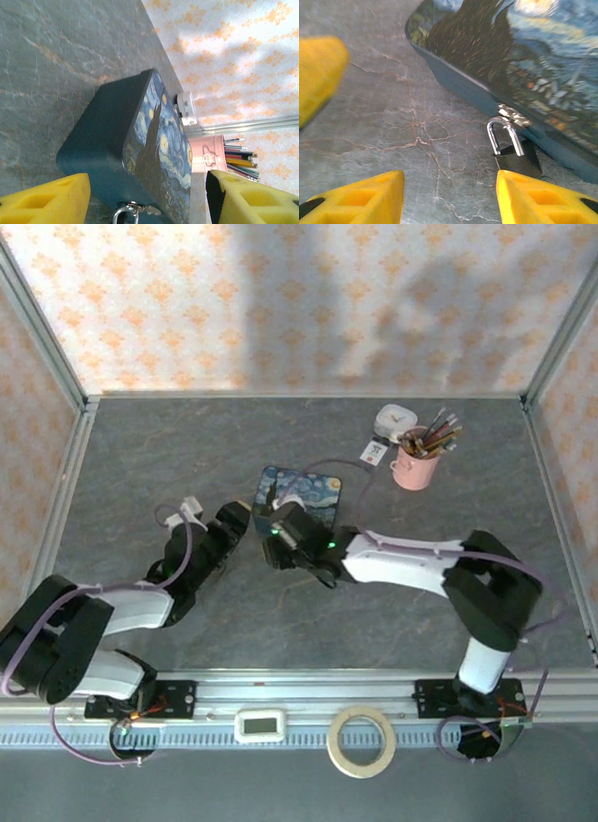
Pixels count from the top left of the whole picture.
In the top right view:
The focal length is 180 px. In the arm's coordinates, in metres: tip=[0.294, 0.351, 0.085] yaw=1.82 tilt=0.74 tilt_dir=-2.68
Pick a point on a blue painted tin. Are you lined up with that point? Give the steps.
Blue painted tin: pixel (486, 60)
Going straight down, the gripper lands at: (465, 171)
Offset right in the picture ~ 0.021 m
Offset up in the picture ~ 0.061 m
Picture right, in the arm's axes = (cos(yaw), sin(yaw)) = (cos(1.82), sin(1.82)) = (-0.247, 0.969)
Picture up, in the arm's axes = (-sin(yaw), cos(yaw)) = (-0.969, -0.247)
Move = offset right * picture right + offset up * picture up = 0.021 * (-0.247, 0.969) + 0.061 * (-0.969, -0.247) = (-0.064, 0.005) m
Goal = tip + move = (0.294, 0.351) + (-0.064, 0.005) = (0.230, 0.356) m
Distance to move = sqrt((-0.064)**2 + 0.005**2) = 0.064 m
Lined up (within 0.02 m)? 0.064 >= 0.02, so no
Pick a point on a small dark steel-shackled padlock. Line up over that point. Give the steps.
Small dark steel-shackled padlock: pixel (518, 161)
Going straight down, the gripper lands at: (465, 171)
Offset right in the picture ~ 0.042 m
Offset up in the picture ~ 0.008 m
Picture right, in the arm's axes = (cos(yaw), sin(yaw)) = (cos(1.82), sin(1.82)) = (-0.247, 0.969)
Picture up, in the arm's axes = (-sin(yaw), cos(yaw)) = (-0.969, -0.247)
Move = offset right * picture right + offset up * picture up = 0.042 * (-0.247, 0.969) + 0.008 * (-0.969, -0.247) = (-0.018, 0.039) m
Goal = tip + move = (0.294, 0.351) + (-0.018, 0.039) = (0.276, 0.390) m
Distance to move = sqrt((-0.018)**2 + 0.039**2) = 0.043 m
Already lined up (within 0.02 m)? 0.043 >= 0.02, so no
